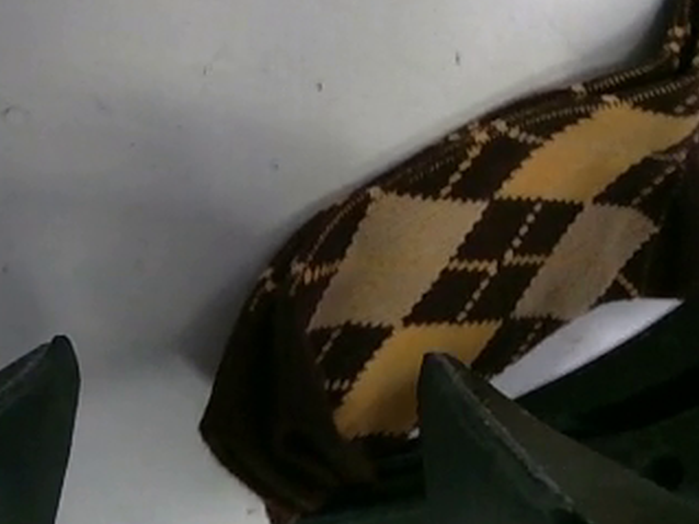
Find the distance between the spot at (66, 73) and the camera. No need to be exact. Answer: 13 centimetres.
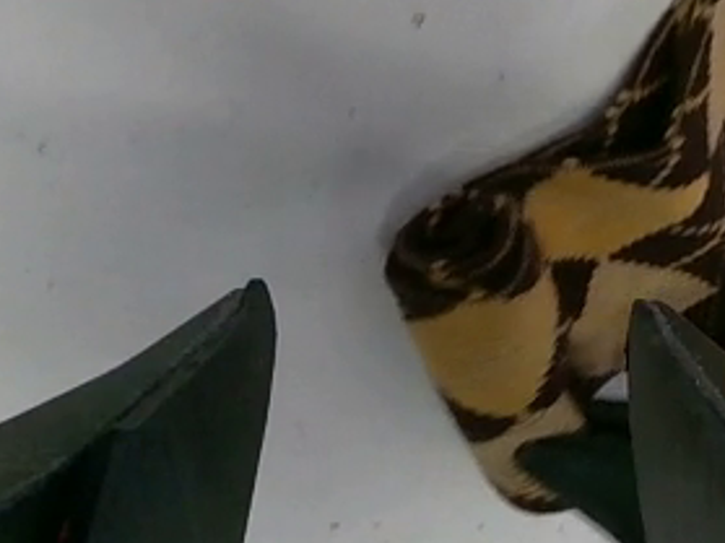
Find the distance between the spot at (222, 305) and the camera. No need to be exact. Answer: 14 centimetres.
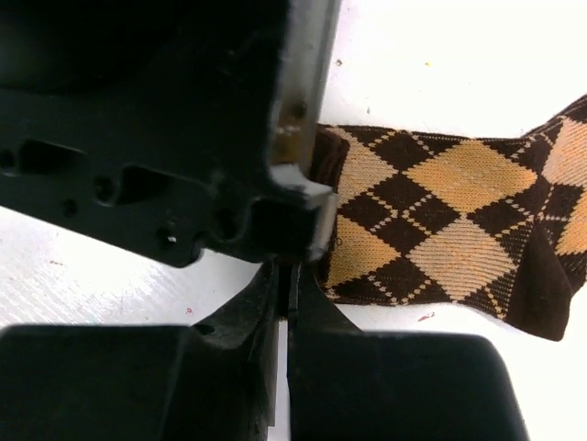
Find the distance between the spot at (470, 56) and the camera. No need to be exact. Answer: 17 centimetres.
